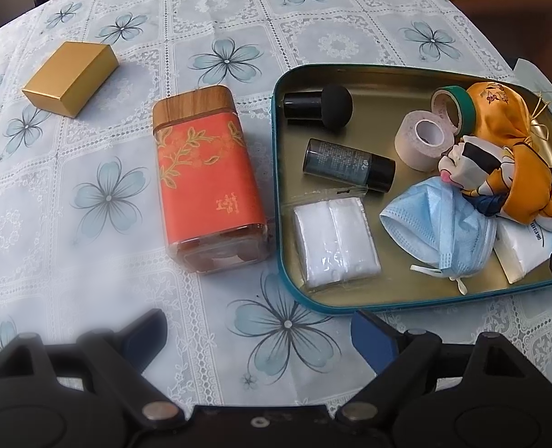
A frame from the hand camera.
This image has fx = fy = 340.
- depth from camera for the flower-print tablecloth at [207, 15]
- 14.7 inches.
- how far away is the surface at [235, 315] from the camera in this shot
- 9.4 inches.
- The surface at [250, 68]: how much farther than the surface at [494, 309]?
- 3.8 inches.
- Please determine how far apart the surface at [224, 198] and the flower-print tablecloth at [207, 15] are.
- 12.3 inches.
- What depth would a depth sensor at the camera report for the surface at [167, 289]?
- 9.7 inches.
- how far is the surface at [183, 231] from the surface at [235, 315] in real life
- 3.1 inches.
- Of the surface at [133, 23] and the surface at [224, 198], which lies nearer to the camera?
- The surface at [224, 198].
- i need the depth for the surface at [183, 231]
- 7.7 inches.
